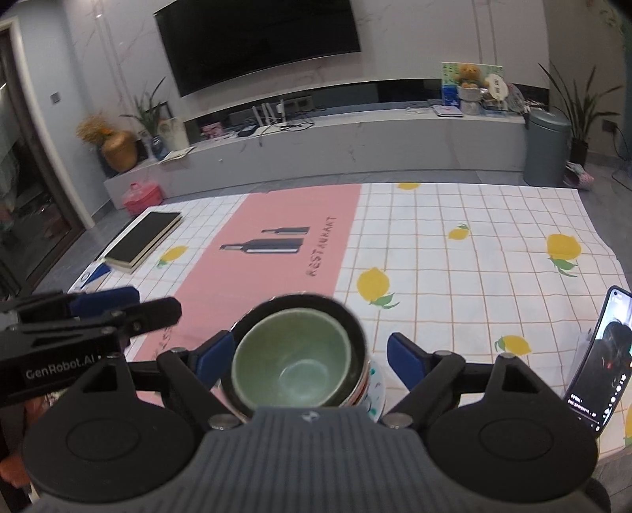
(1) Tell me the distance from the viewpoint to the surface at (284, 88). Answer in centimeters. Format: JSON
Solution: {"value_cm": 159.0}
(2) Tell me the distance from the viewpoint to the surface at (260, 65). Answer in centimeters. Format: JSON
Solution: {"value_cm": 142.6}
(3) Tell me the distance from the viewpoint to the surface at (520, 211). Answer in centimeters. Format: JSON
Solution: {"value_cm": 47.7}
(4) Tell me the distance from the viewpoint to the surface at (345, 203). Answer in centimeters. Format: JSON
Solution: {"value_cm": 61.2}
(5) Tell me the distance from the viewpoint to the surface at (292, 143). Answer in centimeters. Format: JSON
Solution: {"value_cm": 158.4}
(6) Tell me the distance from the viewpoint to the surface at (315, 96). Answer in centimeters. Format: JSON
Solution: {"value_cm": 162.3}
